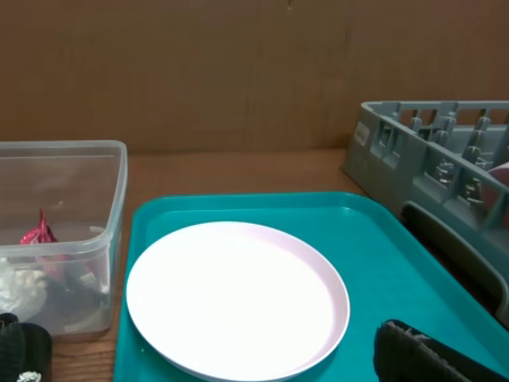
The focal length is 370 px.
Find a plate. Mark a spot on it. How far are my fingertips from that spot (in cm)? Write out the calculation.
Where the fingertips would meet: at (197, 334), depth ≈ 9.5 cm
Plate: at (239, 309), depth ≈ 31.2 cm
Ahead = object depth − fingertip depth = 31.2 − 9.5 = 21.7 cm
Right of the fingertips ≈ 3.3 cm
Down from the fingertips ≈ 5.5 cm
Straight-line distance = √(ahead² + right² + down²) = √(21.7² + 3.3² + 5.5²) = 22.6 cm
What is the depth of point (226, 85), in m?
0.562
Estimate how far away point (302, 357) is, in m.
0.270
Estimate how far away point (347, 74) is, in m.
0.578
